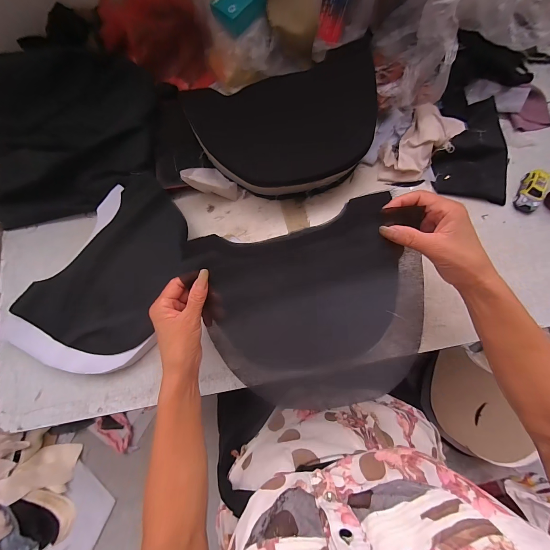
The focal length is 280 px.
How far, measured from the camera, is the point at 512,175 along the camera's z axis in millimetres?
421

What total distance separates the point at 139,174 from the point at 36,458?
2.779ft

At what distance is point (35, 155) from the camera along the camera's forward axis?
427mm

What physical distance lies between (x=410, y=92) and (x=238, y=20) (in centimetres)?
29.0

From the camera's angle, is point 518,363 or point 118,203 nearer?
point 518,363

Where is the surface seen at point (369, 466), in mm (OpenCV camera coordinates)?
(101, 206, 297)

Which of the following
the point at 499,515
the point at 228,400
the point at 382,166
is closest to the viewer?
the point at 499,515

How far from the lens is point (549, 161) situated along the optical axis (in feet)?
1.391

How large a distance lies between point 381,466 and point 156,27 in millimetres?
727

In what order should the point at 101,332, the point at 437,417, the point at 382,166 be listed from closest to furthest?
the point at 101,332 < the point at 382,166 < the point at 437,417

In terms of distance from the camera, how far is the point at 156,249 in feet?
1.315

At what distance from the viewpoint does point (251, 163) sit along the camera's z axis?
1.324ft

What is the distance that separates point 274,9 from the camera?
42.6 cm

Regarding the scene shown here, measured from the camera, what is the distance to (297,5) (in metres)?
0.415

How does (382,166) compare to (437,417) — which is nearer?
(382,166)

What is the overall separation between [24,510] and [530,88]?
139.5 centimetres

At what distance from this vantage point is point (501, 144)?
432mm

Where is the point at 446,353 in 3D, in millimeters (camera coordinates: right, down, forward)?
(416, 191, 670)

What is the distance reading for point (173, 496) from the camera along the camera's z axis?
0.939ft

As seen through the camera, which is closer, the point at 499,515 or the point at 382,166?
the point at 499,515

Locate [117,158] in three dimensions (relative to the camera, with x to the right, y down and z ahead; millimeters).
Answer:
(-249, -184, 437)

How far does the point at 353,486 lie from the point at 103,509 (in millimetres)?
826

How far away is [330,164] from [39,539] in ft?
3.719
